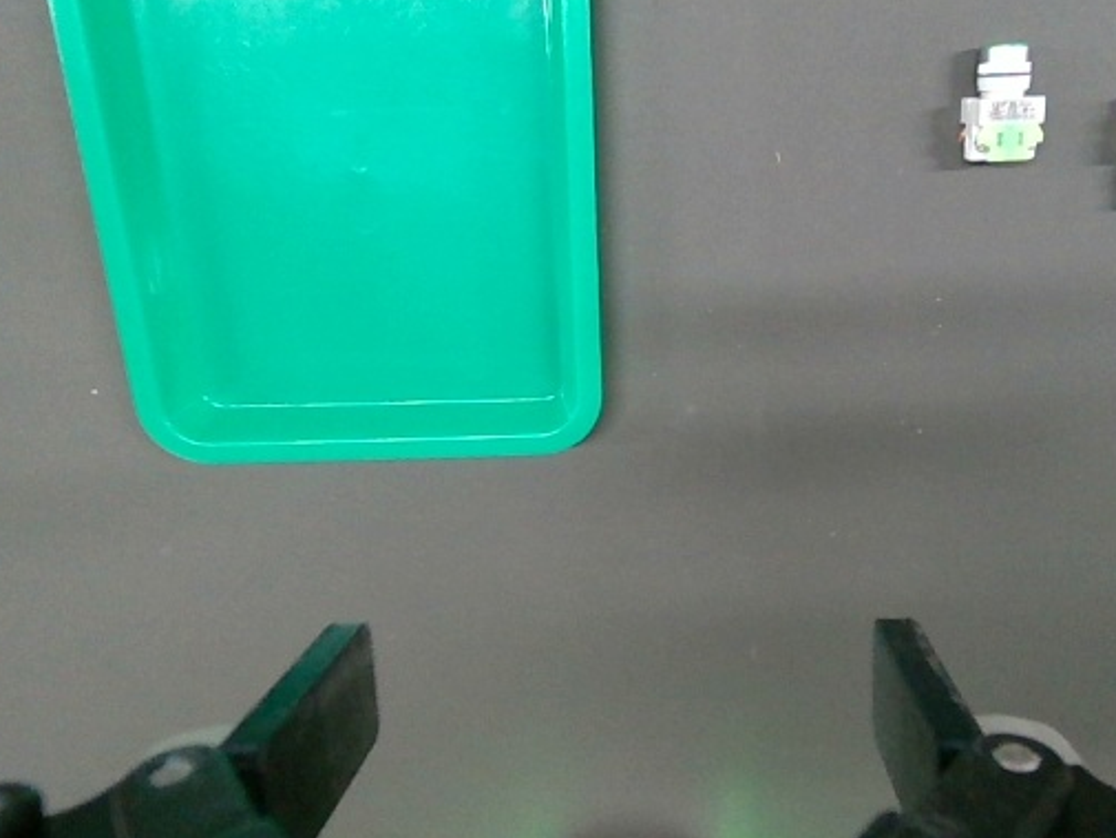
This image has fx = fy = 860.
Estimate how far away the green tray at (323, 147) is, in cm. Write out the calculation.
Real span ≈ 26.7 cm
Edge pixels: (79, 142), (596, 126)
Span in the image = sqrt((596 - 79)^2 + (142 - 126)^2) = 517 px
Distance from the camera = focal length * real span / span in the image = 860 * 26.7 / 517 = 44.4 cm
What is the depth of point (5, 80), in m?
0.454
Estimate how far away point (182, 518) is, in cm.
53.7
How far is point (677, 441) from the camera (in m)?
0.541
